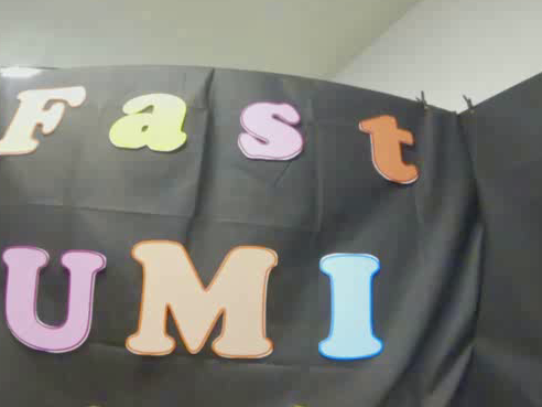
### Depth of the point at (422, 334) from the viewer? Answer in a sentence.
Along the camera's viewing axis, the point at (422, 334) is 85.3cm out.

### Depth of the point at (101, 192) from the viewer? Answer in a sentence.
Along the camera's viewing axis, the point at (101, 192) is 97.0cm out.

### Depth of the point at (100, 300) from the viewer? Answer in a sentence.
Along the camera's viewing axis, the point at (100, 300) is 83.1cm out.

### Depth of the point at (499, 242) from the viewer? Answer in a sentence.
Along the camera's viewing axis, the point at (499, 242) is 92.0cm out.

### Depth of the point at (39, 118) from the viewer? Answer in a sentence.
Along the camera's viewing axis, the point at (39, 118) is 106.1cm out.

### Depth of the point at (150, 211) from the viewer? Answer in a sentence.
Along the camera's viewing axis, the point at (150, 211) is 96.5cm out.

